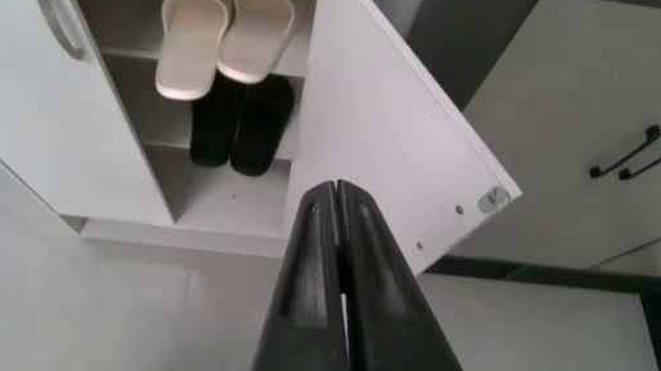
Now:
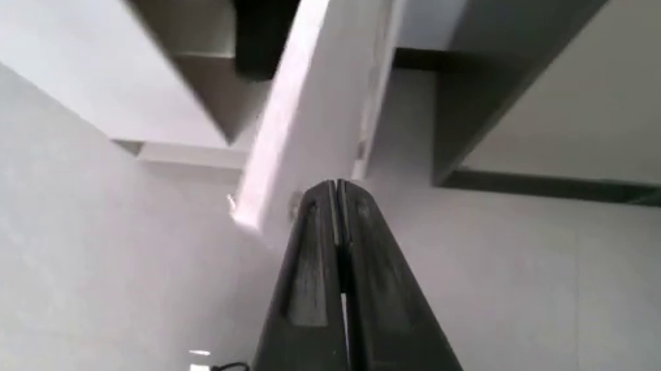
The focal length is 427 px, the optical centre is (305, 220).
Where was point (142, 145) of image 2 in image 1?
[86, 220]
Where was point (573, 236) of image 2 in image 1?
[467, 307]
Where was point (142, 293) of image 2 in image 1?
[72, 369]
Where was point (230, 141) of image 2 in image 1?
[176, 219]
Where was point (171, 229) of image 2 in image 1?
[108, 304]
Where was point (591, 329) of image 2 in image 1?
out of view
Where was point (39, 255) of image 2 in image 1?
out of view
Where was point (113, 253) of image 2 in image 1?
[45, 328]
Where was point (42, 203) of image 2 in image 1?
out of view
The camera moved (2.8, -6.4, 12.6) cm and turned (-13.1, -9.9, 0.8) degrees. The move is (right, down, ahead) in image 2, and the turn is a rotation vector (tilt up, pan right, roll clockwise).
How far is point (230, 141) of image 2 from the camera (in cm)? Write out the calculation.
Same point in image 1: (176, 219)
Lens distortion: small
With the camera's turn undone = (176, 219) rotated by (13.1, 9.9, -0.8) degrees = (251, 123)
Disparity in x = 251 - 230 = 21 px
Pixels from centre = 251 - 305 = -54 px
Depth = (focal length * move right - pixels from centre * move ahead) / disparity = (427 * 2.8 - (-54) * 12.6) / 21 = (1195.6 - (-680.4)) / 21 = 1876 / 21 = 89.3 cm
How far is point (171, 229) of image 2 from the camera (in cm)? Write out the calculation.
Same point in image 1: (108, 304)
Lens distortion: small
With the camera's turn undone = (108, 304) rotated by (13.1, 9.9, -0.8) degrees = (195, 205)
Disparity in x = 195 - 171 = 24 px
Pixels from centre = 195 - 305 = -110 px
Depth = (focal length * move right - pixels from centre * move ahead) / disparity = (427 * 2.8 - (-110) * 12.6) / 24 = (1195.6 - (-1386)) / 24 = 2581.6 / 24 = 107.6 cm
